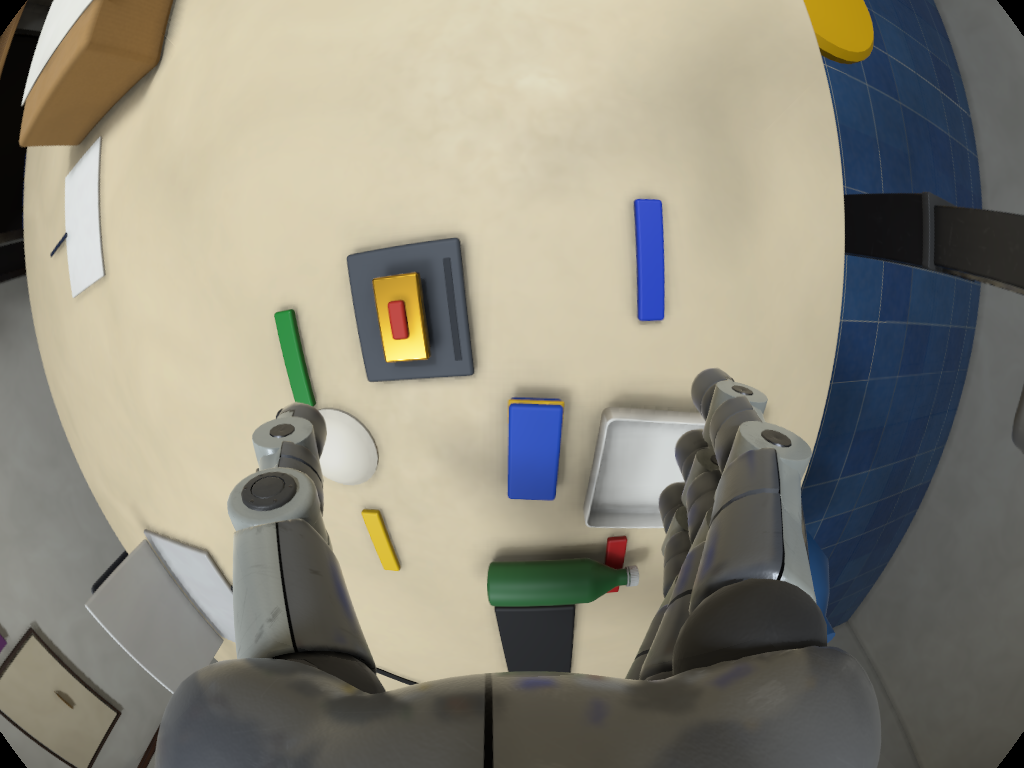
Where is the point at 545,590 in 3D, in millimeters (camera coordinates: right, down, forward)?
(46, 286, 461)

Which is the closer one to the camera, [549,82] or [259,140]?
[549,82]

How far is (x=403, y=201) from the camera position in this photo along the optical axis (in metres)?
0.353

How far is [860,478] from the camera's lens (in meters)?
1.483

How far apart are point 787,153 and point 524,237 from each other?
0.344m

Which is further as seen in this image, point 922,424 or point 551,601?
point 922,424

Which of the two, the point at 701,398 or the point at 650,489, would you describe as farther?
the point at 650,489

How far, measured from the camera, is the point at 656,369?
1.329ft

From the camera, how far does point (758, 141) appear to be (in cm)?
29.7

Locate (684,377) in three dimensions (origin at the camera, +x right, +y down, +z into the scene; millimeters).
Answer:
(203, -8, 406)

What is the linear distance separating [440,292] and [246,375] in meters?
0.323

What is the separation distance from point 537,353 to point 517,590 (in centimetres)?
32.6

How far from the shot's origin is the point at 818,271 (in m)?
0.344

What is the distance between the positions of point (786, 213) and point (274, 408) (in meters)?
0.714

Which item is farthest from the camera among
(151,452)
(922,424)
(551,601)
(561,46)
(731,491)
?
(922,424)

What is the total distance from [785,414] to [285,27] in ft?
2.808

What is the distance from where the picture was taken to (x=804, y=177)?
0.304m

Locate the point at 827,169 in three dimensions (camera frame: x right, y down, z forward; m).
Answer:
(0.398, -0.270, 0.293)

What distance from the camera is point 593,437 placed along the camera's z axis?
440mm

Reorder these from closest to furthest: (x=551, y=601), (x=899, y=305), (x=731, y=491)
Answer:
(x=731, y=491) → (x=551, y=601) → (x=899, y=305)

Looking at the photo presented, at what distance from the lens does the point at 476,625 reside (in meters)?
0.602

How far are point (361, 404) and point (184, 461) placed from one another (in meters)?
0.471

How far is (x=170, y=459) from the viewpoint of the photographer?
1.710 ft
